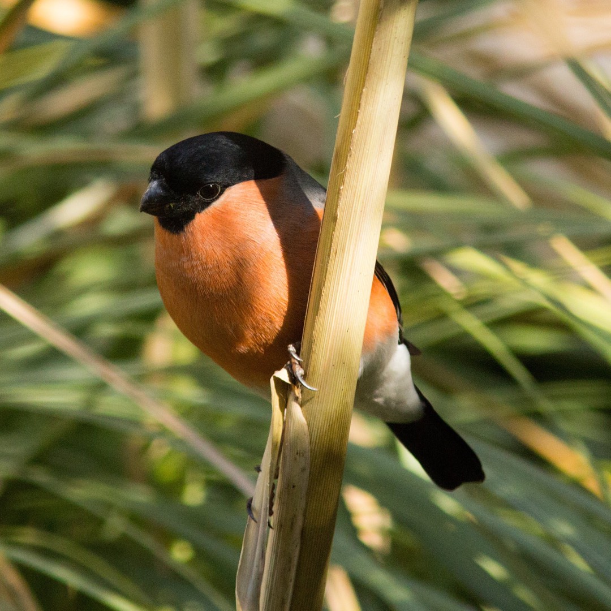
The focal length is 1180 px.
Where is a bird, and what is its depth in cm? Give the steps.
Location: (267, 283)
Opposite edges: (157, 158), (463, 483)
Size in pixels = √((463 - 157)² + (483 - 158)²) = 446 px
Actual size ≈ 13.5 cm
Distance from the camera = focal length × actual size / size in pixels = 1180 × 13.5 / 446 = 35.7 cm
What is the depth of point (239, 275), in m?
0.344
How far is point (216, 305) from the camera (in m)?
0.348
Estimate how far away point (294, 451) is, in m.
0.286
